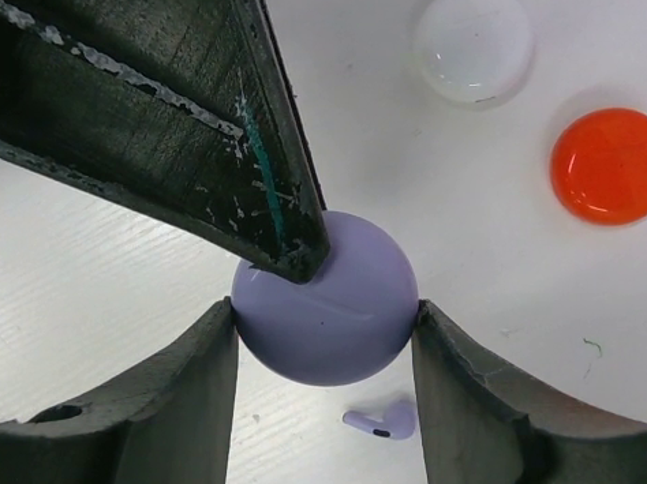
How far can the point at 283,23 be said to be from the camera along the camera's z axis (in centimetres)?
24.9

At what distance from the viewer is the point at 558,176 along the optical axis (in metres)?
0.22

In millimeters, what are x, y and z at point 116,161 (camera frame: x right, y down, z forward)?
(-42, -16, 108)

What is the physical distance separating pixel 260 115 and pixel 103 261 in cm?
18.5

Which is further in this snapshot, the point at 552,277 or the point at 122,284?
the point at 122,284

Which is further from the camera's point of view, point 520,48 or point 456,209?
point 456,209

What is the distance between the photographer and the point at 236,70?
0.10 m

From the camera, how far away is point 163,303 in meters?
0.26

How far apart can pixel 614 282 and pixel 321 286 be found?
16.6 cm

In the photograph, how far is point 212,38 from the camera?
102 mm

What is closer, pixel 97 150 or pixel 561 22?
pixel 97 150

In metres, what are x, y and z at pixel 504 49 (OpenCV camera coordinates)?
(0.075, -0.079, 0.219)

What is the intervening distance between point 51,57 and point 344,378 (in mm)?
98

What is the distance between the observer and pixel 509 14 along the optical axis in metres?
0.22

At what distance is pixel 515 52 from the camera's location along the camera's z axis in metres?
0.22

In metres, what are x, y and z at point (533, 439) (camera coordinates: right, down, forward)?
(0.023, 0.022, 0.058)

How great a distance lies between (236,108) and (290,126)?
11 mm

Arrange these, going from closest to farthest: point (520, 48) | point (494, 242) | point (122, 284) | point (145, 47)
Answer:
point (145, 47) < point (520, 48) < point (494, 242) < point (122, 284)

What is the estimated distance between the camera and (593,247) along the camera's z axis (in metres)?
0.23

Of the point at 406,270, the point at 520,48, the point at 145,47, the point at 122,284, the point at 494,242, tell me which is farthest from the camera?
the point at 122,284

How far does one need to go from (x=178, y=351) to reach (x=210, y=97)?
0.165ft

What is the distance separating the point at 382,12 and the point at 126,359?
0.674ft

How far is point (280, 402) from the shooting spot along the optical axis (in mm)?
253
